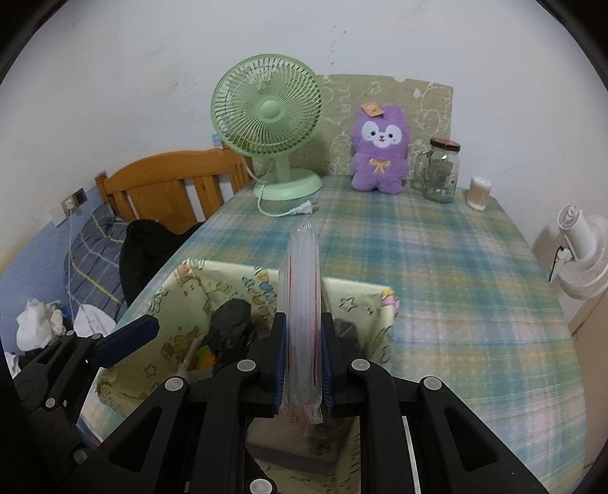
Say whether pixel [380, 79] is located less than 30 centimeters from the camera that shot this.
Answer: No.
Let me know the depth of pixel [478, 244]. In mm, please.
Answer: 340 millimeters.
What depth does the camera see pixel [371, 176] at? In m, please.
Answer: 0.489 meters.
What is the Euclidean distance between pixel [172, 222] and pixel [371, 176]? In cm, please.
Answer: 81.9 centimeters.
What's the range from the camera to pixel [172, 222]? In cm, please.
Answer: 88.9 centimeters.
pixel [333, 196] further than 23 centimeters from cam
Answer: Yes.
